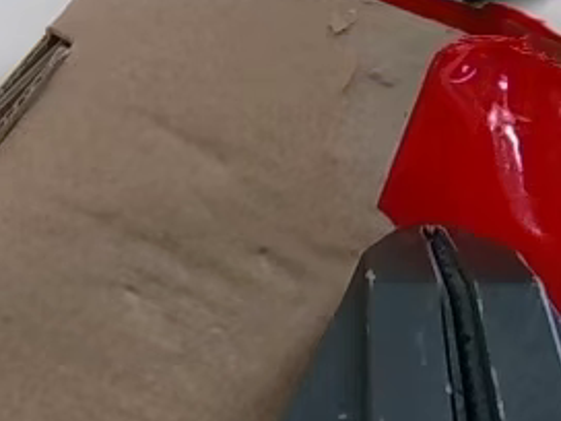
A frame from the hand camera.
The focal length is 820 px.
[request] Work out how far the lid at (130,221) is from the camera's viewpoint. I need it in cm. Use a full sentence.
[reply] Looking through the camera, the lid at (130,221) is about 10 centimeters away.
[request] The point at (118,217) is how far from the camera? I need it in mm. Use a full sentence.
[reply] The distance from the camera to the point at (118,217) is 104 millimeters.
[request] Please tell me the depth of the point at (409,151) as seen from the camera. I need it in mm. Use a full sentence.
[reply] The distance between the lens and the point at (409,151) is 111 millimeters.
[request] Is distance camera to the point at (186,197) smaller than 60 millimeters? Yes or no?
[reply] no
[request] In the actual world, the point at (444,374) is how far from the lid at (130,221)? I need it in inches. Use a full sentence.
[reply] The point at (444,374) and the lid at (130,221) sit about 2 inches from each other.
